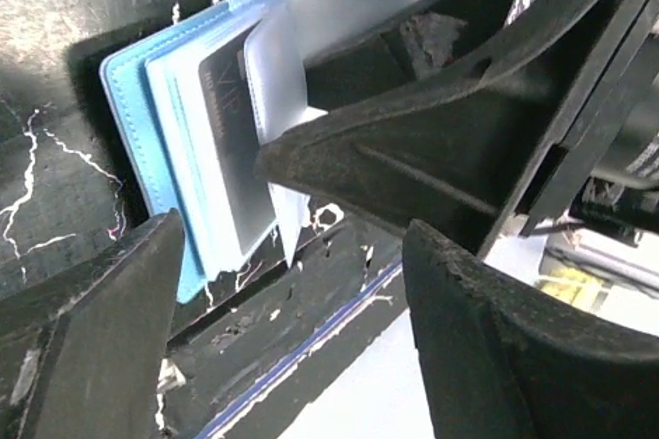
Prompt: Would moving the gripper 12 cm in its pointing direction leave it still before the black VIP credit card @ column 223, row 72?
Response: nope

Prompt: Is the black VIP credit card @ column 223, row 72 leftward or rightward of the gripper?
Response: left

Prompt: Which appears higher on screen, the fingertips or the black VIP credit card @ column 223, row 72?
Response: the black VIP credit card @ column 223, row 72

